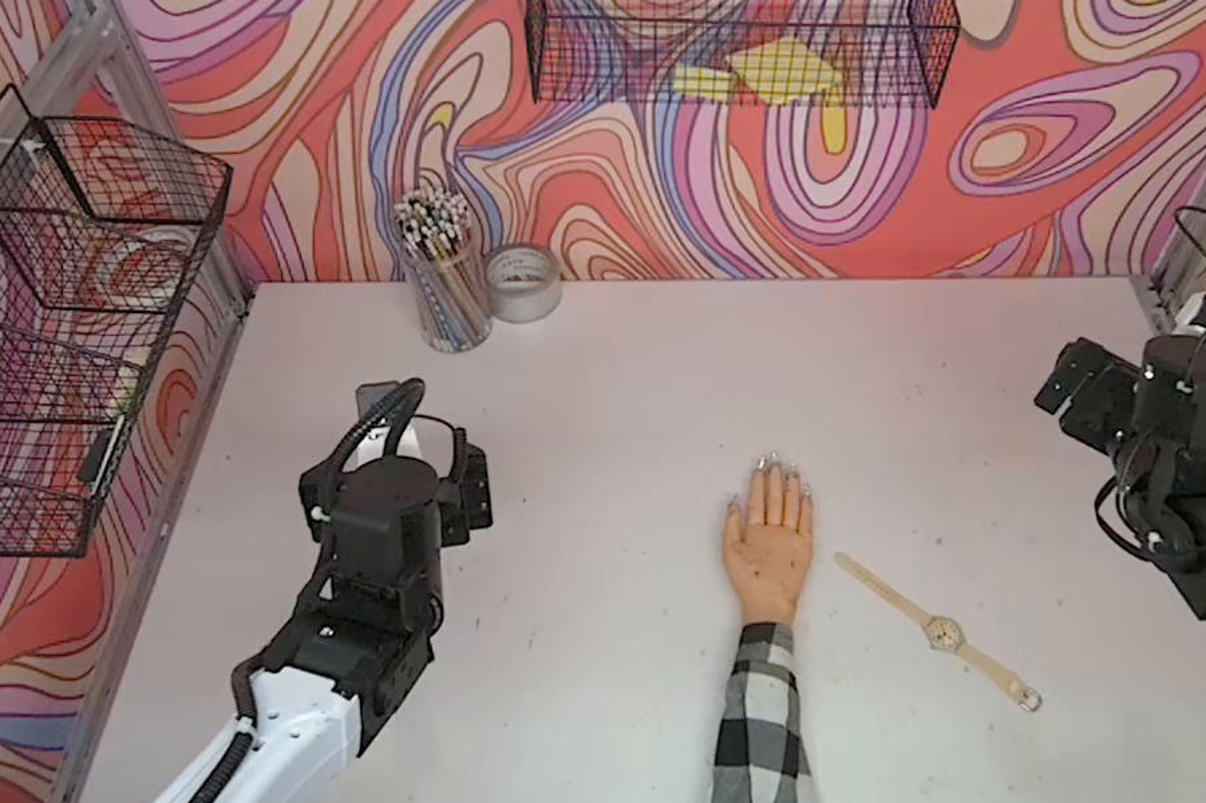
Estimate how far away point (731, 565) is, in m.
0.955
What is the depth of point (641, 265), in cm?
125.9
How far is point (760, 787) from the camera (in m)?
0.805
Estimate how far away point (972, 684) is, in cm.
91.3
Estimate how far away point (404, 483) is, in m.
0.633
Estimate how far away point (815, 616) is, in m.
0.951
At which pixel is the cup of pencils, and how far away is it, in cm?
(443, 248), 104.1 cm
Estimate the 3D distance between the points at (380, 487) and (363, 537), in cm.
3.5
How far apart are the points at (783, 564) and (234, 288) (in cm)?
77.4
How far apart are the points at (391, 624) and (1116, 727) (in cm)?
66.5
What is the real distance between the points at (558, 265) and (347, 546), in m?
0.679
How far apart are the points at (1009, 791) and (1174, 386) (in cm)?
42.3
